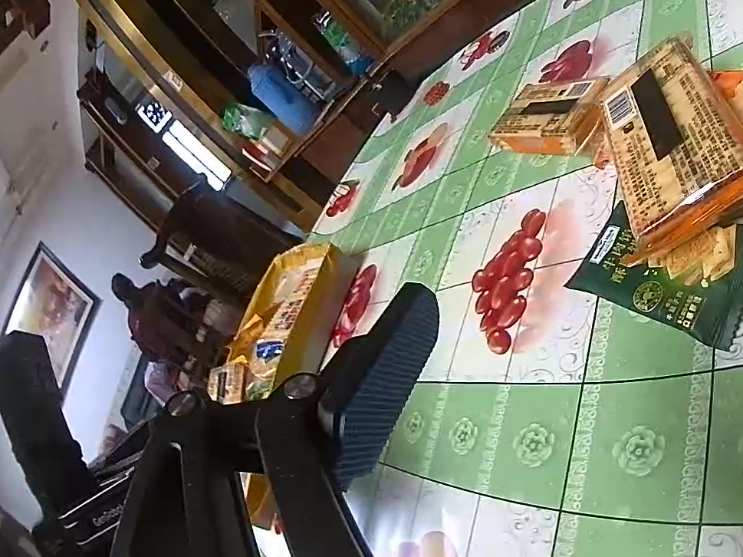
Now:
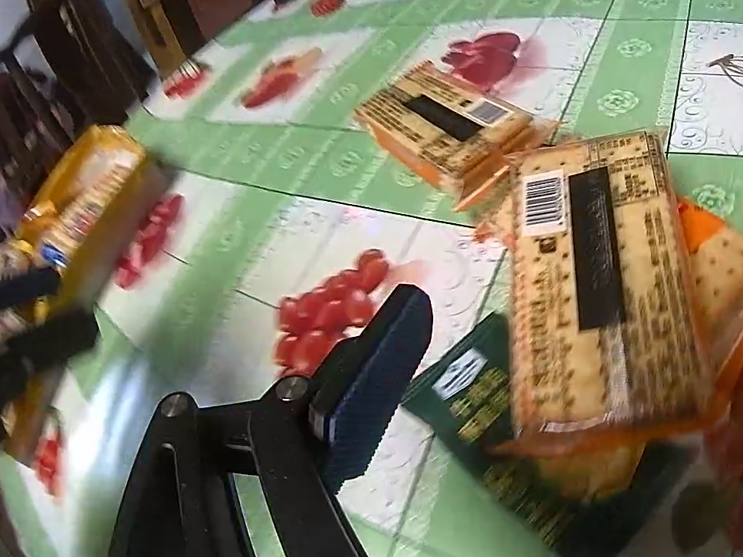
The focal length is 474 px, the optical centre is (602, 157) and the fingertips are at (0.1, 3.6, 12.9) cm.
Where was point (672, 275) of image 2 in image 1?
[704, 101]
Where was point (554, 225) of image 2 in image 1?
[629, 115]
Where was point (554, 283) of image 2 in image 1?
[637, 144]
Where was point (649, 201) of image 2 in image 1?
[680, 72]
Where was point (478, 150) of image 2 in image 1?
[579, 112]
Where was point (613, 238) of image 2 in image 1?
[665, 104]
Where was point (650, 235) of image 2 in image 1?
[685, 88]
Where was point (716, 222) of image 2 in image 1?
[742, 73]
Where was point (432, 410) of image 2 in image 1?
[592, 277]
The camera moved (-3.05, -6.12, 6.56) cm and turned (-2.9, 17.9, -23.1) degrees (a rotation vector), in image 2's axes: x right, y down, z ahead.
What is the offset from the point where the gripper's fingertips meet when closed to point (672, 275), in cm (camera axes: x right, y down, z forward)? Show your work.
Same point in image 1: (704, 101)
Lens distortion: small
Without the rotation = (704, 101) rotated by (2.9, -17.9, 23.1) degrees = (577, 93)
Disparity in y = 93 - 275 = -182 px
Pixels from centre = 93 - 157 = -64 px
Depth = (focal length × move down - pixels from centre × move ahead) / disparity = (474 × (-6.12) - (-64) × 6.56) / (-182) = (-2900.88 - (-419.84)) / (-182) = -2481.04 / (-182) = 13.6 cm
Right of the camera = (x - centre x) × depth / focal length = (672 - 602) × 13.6 / 474 = 2.0 cm
Down from the camera = (y - centre y) × depth / focal length = (275 - 157) × 13.6 / 474 = 3.4 cm
From the fingertips = (right, down, depth) - fingertips = (2.0, 3.4, 13.6) - (0.1, 3.6, 12.9) = (1.9, -0.2, 0.7) cm
Between the fingers? maybe
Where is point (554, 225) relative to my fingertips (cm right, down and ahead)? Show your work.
Same point in image 1: (629, 115)
Lens distortion: small
Without the rotation = (629, 115) rotated by (2.9, -17.9, 23.1) degrees = (502, 74)
Disparity in y = 74 - 225 = -151 px
Pixels from centre = 74 - 157 = -83 px
Depth = (focal length × move down - pixels from centre × move ahead) / disparity = (474 × (-6.12) - (-83) × 6.56) / (-151) = (-2900.88 - (-544.48)) / (-151) = -2356.4 / (-151) = 15.6 cm
Right of the camera = (x - centre x) × depth / focal length = (554 - 602) × 15.6 / 474 = -1.6 cm
Down from the camera = (y - centre y) × depth / focal length = (225 - 157) × 15.6 / 474 = 2.2 cm
From the fingertips = (right, down, depth) - fingertips = (-1.6, 2.2, 15.6) - (0.1, 3.6, 12.9) = (-1.7, -1.4, 2.7) cm
Between the fingers? no
